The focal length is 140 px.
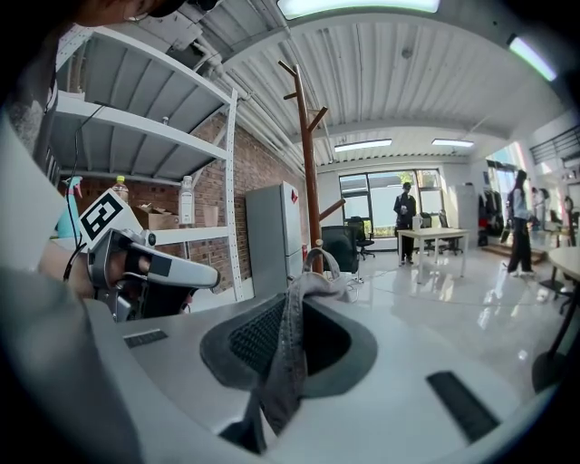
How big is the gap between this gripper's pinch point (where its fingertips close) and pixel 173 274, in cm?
11.6

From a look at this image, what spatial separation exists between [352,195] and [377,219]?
1125 millimetres

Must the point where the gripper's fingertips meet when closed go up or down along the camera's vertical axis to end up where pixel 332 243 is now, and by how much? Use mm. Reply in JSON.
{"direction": "down", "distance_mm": 112}

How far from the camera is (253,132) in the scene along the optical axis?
1919mm

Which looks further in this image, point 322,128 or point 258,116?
point 322,128

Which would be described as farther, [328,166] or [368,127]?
[328,166]

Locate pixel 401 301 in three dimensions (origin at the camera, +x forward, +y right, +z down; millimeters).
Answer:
(1241, 1304, 843)

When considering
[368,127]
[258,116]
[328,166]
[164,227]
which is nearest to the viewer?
[164,227]

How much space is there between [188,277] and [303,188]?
4.47 m

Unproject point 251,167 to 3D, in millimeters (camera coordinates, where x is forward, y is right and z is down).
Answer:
(1936, -602, -954)

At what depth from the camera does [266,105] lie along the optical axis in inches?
68.51

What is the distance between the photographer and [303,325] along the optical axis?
0.09 metres

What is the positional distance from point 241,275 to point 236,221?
2.185ft

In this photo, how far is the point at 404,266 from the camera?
7.247 feet

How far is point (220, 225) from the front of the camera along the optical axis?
138.8cm

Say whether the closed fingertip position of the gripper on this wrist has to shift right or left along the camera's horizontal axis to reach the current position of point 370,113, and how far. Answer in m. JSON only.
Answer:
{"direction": "right", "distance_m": 1.442}

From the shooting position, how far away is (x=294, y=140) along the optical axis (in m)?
2.59

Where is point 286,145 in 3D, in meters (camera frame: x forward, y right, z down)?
(2.481, -0.084, -1.685)

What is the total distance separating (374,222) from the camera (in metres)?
3.91

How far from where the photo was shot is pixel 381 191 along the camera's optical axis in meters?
3.79

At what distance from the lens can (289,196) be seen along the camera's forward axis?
62.48 inches

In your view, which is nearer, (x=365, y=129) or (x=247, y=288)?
(x=247, y=288)

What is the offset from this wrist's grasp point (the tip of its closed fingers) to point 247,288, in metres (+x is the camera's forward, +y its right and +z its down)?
(1.543, -0.552, 0.710)

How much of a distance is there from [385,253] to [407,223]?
141.4 centimetres

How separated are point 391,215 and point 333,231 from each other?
3.38 meters

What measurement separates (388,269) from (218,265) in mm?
2838

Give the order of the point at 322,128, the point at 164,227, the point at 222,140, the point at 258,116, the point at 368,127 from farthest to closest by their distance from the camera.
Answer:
the point at 322,128
the point at 368,127
the point at 258,116
the point at 222,140
the point at 164,227
